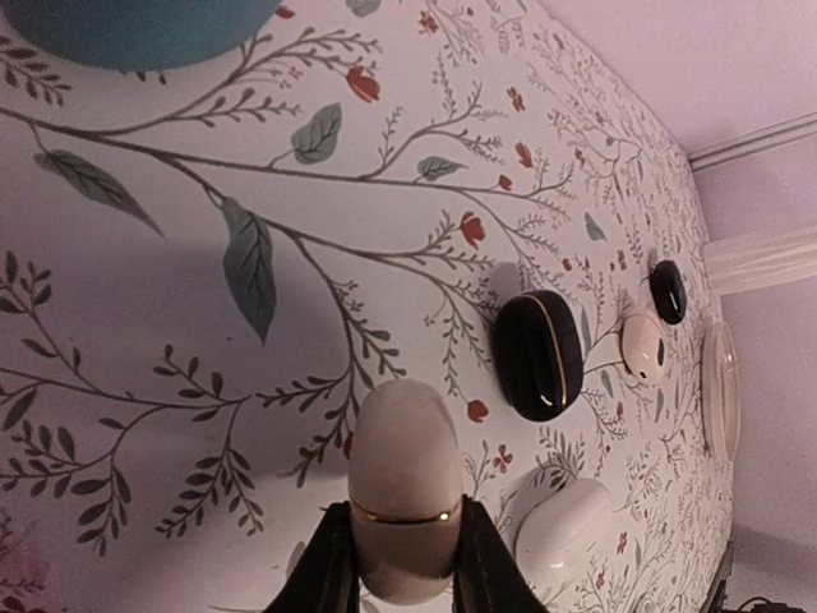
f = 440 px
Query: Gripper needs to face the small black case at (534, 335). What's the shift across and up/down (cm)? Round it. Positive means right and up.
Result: [+5, +1]
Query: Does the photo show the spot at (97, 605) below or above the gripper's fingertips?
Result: below
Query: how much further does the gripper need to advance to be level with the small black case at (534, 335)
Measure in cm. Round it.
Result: 8
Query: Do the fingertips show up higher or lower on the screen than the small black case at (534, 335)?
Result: lower
